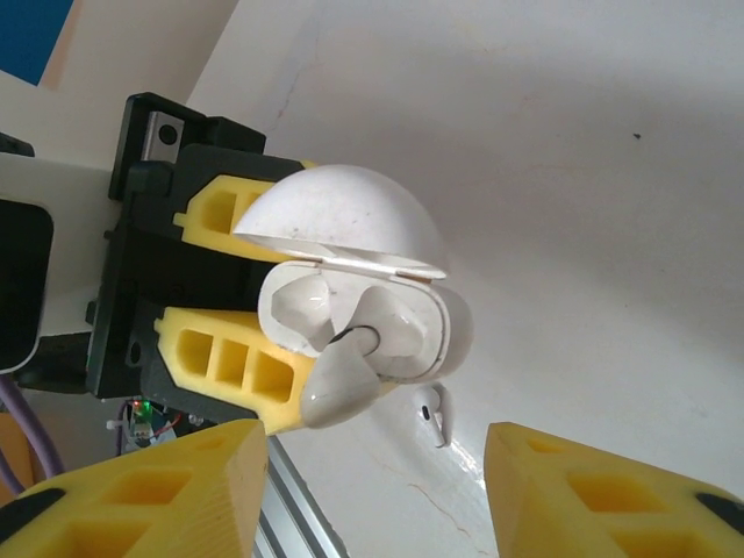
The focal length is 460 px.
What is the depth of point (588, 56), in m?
0.25
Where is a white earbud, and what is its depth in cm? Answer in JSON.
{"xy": [427, 400], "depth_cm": 25.4}
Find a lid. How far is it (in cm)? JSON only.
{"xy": [344, 215], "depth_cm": 7.8}
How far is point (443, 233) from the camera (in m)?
0.28
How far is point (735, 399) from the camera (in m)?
0.18
